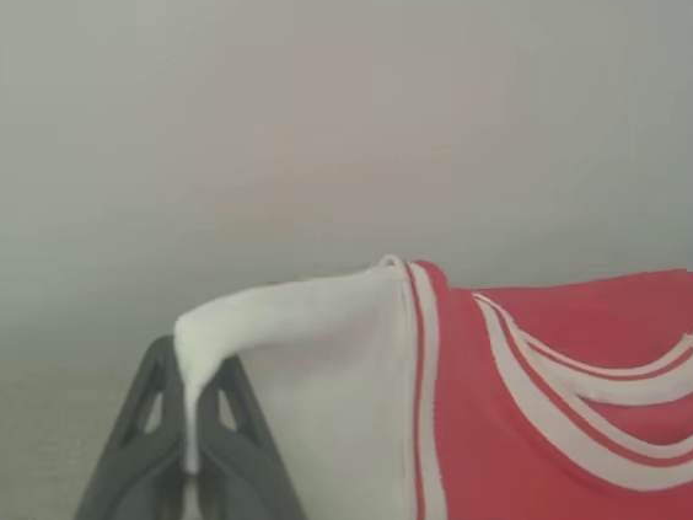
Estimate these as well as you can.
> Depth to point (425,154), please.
473 millimeters.
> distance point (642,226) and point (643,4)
192 millimeters.
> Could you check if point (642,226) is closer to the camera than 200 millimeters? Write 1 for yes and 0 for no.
0
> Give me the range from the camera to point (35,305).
424 millimeters.
